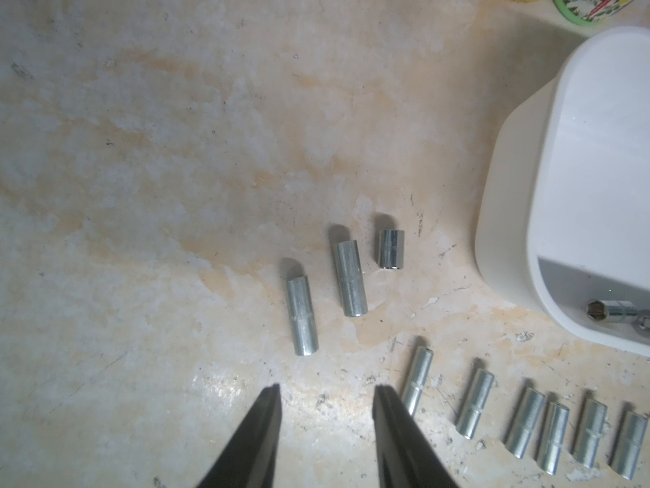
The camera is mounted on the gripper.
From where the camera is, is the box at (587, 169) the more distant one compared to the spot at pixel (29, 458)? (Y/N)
Y

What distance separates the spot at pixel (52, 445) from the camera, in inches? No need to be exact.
7 in

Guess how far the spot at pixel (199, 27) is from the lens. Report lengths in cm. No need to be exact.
19 cm

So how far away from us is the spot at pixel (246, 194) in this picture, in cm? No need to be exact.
19 cm

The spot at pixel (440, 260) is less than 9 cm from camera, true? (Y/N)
N

